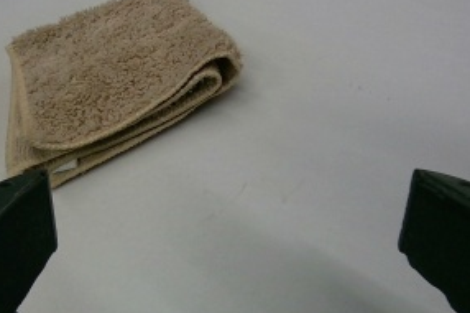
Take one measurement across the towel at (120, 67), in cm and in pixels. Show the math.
True size ≈ 13.3 cm
Edges: (8, 127), (208, 21)
Size in pixels = sqrt((208 - 8)^2 + (127 - 21)^2) = 226 px
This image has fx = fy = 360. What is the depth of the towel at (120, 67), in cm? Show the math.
Depth = focal length * true size / size in pixels = 360 * 13.3 / 226 = 21.2 cm
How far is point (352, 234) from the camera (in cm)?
13.5
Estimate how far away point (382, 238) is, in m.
0.132
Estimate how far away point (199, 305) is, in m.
0.132
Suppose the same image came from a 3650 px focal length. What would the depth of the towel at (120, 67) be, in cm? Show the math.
Depth = focal length * true size / size in pixels = 3650 * 13.3 / 226 = 214.8 cm
